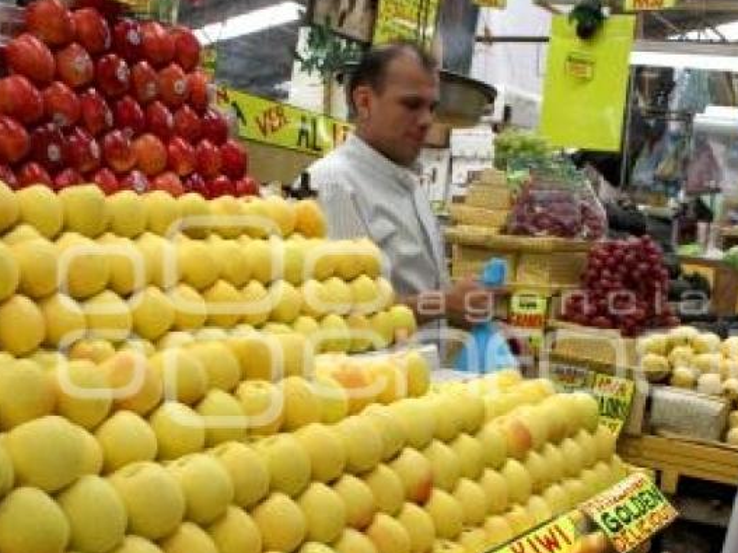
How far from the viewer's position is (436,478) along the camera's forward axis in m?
1.87

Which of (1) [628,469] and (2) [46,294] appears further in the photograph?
(1) [628,469]

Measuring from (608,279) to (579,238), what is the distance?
1.48ft

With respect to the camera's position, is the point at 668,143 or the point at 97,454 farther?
the point at 668,143

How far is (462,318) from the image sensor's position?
3.01m

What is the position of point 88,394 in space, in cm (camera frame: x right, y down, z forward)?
(-38, 16, 144)

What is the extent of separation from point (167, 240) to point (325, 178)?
121 centimetres

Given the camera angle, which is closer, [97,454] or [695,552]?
[97,454]

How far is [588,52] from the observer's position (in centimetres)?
564

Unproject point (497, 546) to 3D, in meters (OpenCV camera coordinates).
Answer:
(0.24, 0.50, 1.87)

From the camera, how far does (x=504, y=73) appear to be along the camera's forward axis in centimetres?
1259

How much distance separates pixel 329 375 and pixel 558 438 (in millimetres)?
705

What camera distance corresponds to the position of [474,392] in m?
2.17

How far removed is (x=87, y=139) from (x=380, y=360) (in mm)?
1142

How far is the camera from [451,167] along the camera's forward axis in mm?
9300

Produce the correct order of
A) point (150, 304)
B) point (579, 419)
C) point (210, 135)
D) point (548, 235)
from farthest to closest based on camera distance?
1. point (548, 235)
2. point (210, 135)
3. point (579, 419)
4. point (150, 304)

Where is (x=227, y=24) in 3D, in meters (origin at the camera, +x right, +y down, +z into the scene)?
(-2.56, -4.60, 19.23)

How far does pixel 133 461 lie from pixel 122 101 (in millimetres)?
1625

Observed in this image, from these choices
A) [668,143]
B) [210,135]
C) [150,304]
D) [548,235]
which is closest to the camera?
[150,304]

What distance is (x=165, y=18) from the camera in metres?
3.22

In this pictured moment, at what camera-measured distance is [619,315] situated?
4395 mm

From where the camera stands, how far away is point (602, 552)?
86.2 inches

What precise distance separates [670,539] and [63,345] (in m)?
2.74
